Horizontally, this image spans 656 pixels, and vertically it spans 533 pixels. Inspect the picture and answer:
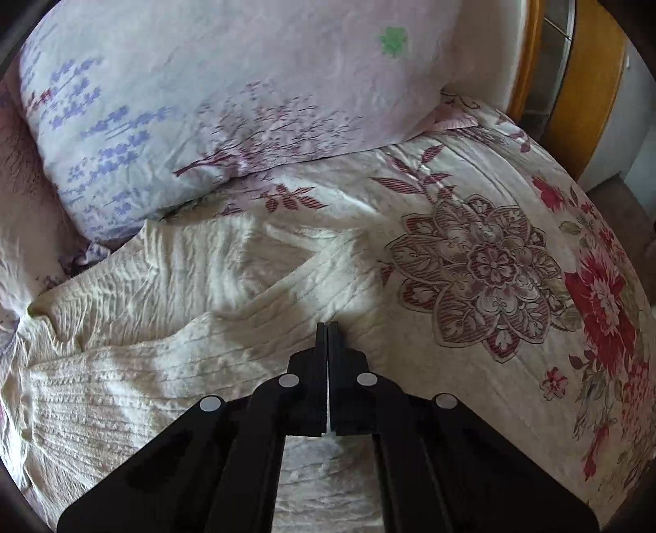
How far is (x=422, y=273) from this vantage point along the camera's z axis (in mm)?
145

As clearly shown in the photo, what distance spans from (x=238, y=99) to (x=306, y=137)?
6.1 centimetres

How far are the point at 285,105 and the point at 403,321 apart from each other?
145mm

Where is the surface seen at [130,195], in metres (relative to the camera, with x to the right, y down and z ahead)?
(-0.149, -0.053, 0.143)

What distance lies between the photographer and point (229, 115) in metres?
0.124

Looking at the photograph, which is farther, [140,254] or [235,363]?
[140,254]

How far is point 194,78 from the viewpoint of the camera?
0.310ft

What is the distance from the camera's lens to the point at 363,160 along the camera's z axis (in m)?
0.199

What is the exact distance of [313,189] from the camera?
0.597ft

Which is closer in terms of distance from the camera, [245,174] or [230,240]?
[230,240]

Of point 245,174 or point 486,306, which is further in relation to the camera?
point 245,174

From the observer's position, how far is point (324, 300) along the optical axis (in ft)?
0.411

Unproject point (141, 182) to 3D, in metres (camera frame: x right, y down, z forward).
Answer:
(-0.135, -0.060, 0.139)

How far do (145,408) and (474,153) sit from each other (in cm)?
33.8

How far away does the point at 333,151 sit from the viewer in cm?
19.2

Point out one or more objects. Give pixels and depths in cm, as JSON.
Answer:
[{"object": "sweater", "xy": [185, 328], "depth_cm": 12.2}, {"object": "bedspread", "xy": [513, 267], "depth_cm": 14.2}]

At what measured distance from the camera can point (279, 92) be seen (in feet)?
0.399

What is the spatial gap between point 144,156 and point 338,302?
0.509ft
